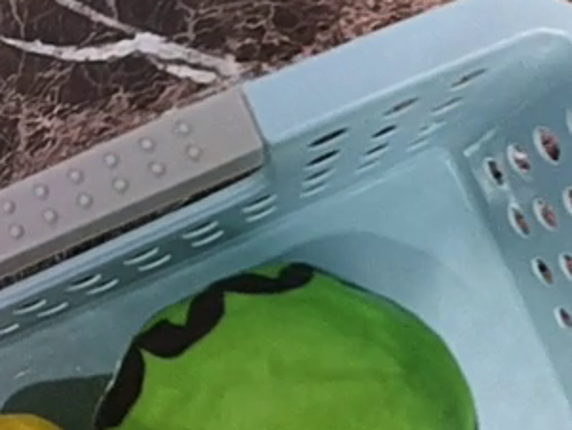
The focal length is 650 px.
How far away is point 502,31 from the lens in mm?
105

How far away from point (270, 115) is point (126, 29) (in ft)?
0.355

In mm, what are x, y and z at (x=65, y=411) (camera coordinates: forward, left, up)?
(176, 63, -57)

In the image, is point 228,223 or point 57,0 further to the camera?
point 57,0

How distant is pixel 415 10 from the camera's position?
0.195 meters

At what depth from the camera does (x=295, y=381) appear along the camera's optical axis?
0.352 ft

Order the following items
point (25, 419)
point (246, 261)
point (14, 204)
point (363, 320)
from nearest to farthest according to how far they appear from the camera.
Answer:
point (14, 204) < point (363, 320) < point (25, 419) < point (246, 261)

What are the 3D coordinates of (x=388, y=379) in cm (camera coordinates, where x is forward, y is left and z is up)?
(11.3, -1.8, -2.9)

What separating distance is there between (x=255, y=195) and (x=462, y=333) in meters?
0.082

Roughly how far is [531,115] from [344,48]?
5.5 centimetres

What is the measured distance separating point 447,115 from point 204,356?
0.077 m

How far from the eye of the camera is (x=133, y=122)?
0.616 feet

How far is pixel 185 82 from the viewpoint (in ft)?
0.623

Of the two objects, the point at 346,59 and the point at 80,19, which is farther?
the point at 80,19

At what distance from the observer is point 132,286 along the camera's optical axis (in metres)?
0.178

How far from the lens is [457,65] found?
0.349 feet

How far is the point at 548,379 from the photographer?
181mm

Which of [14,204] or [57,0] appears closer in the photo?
[14,204]

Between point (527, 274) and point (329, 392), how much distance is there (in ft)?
0.298

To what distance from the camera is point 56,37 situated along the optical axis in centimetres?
19.0

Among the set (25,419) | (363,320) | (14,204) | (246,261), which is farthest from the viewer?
(246,261)

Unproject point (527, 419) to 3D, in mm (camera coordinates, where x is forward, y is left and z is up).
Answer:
(180, -71, -62)
